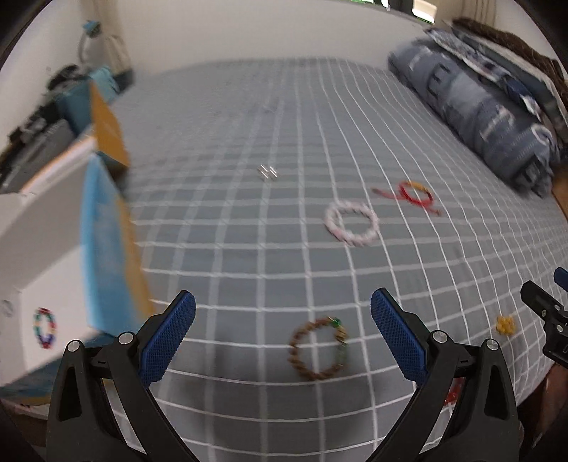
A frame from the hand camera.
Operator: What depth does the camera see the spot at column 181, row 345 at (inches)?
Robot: Roughly 7.1in.
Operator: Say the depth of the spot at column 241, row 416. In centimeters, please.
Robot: It's roughly 13.9cm from the lens.
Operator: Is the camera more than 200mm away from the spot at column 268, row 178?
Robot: yes
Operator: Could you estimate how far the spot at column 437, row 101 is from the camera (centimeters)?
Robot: Its depth is about 55.6cm.
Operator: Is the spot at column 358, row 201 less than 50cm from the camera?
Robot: yes
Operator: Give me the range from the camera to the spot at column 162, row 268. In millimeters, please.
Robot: Roughly 229mm.
